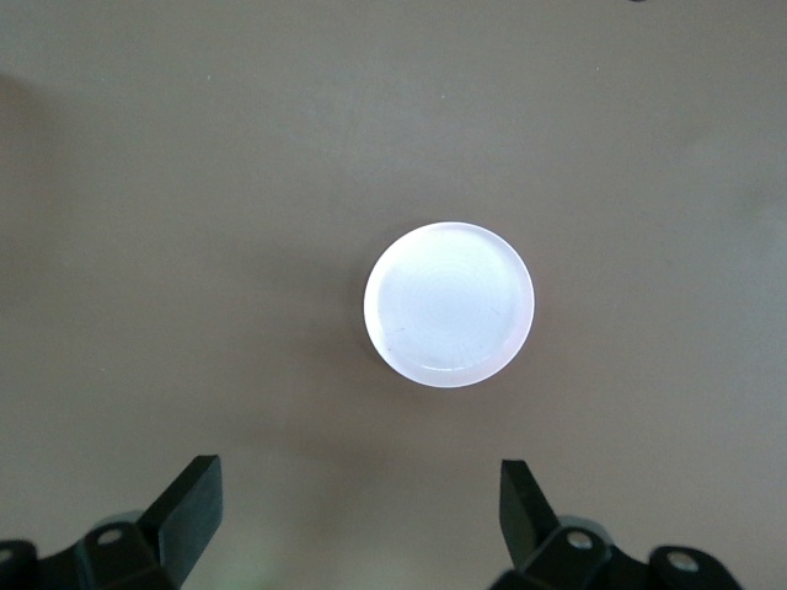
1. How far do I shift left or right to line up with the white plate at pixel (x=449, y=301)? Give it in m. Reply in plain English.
The left/right displacement of the white plate at pixel (x=449, y=301) relative to the tool tip is 0.073 metres right.
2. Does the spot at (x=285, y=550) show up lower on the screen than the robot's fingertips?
Yes.
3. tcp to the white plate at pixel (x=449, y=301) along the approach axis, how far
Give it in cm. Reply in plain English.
The remaining forward travel before the fingers are even with the white plate at pixel (x=449, y=301) is 37.0 centimetres.
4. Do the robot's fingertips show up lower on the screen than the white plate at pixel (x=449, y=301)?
Yes.
